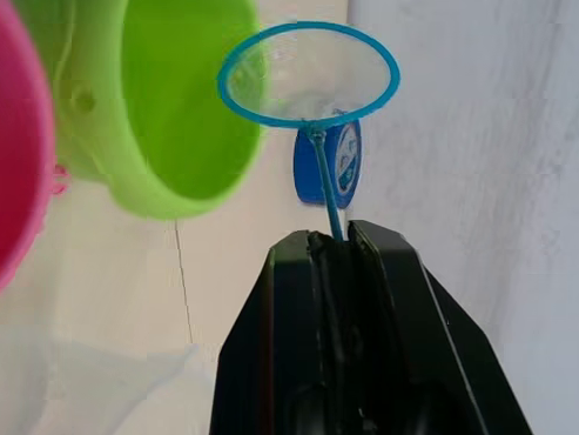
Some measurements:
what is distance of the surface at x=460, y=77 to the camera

571 millimeters.

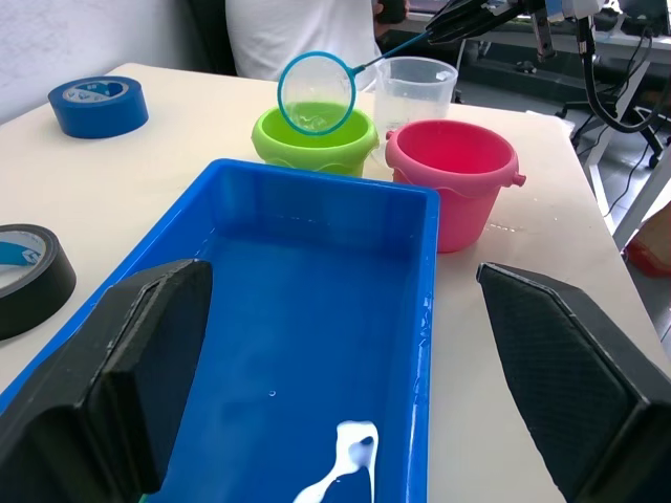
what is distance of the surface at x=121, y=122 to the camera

551 millimeters.

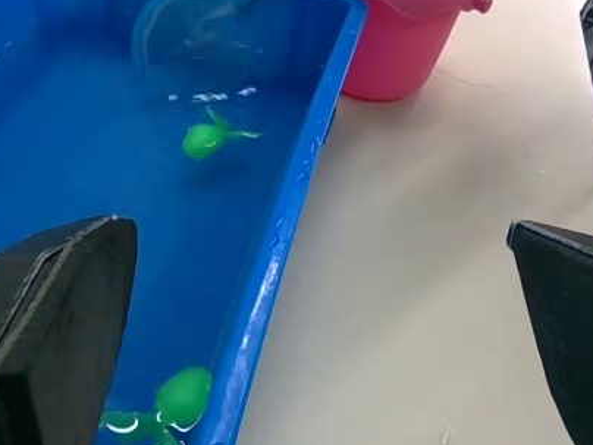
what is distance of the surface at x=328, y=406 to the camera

234 millimeters.

